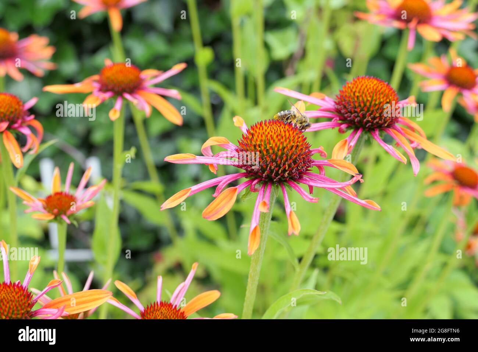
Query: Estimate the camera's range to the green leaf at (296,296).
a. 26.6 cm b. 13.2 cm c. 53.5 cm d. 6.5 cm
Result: a.
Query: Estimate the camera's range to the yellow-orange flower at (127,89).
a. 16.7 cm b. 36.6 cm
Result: b.
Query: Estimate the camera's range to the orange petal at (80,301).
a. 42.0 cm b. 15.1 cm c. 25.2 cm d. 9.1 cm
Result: c.
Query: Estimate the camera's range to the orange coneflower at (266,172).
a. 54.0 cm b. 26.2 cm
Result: b.
